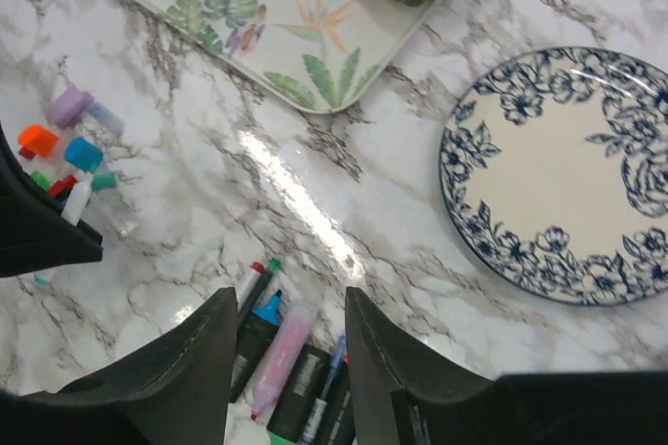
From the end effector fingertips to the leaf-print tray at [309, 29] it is 36 centimetres.
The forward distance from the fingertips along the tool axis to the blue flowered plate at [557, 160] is 21 centimetres.
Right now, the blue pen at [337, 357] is 23 centimetres from the gripper tips.
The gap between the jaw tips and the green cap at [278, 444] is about 25 centimetres.
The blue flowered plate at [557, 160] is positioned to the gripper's right.
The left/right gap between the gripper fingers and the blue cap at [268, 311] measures 3 centimetres to the left.
